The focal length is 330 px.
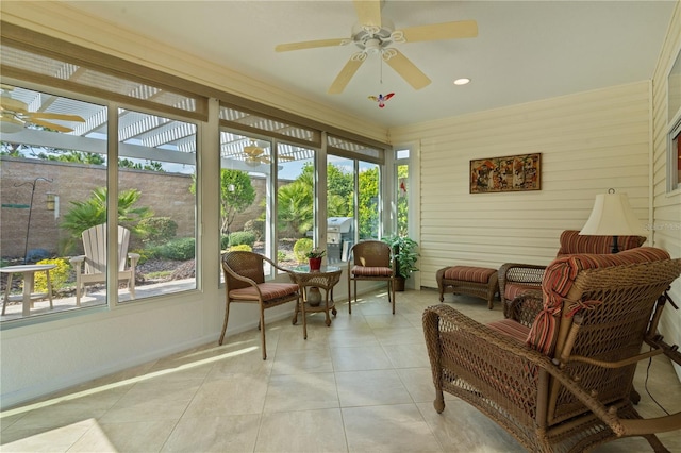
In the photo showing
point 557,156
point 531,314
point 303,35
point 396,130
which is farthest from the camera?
point 396,130

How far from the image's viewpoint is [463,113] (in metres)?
5.01

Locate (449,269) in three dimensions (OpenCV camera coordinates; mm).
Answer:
(1610, 636, 4809)

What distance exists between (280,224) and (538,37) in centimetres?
327

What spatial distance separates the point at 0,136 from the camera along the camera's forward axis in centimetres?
225

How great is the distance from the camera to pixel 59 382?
2385 millimetres

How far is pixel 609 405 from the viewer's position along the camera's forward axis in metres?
1.67

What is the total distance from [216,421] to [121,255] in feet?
5.52

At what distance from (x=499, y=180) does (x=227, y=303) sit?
408cm

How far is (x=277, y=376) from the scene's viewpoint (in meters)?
2.55

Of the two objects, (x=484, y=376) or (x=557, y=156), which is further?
(x=557, y=156)

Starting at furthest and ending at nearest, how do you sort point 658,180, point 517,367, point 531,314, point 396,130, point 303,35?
point 396,130, point 658,180, point 303,35, point 531,314, point 517,367

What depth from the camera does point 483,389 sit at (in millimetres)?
1738

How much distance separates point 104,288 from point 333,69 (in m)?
2.97

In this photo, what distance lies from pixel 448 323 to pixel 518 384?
495 millimetres

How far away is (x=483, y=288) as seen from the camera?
4418mm

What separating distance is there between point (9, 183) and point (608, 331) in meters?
3.72

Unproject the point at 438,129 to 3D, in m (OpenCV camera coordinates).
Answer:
(1.61, -1.59, 5.34)

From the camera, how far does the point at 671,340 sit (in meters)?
2.65

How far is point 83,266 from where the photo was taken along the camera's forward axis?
8.61ft

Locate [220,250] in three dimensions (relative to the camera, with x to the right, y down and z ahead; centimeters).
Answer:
(-128, 26, 348)

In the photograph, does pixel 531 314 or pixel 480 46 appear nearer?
pixel 531 314

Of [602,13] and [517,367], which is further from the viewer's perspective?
[602,13]
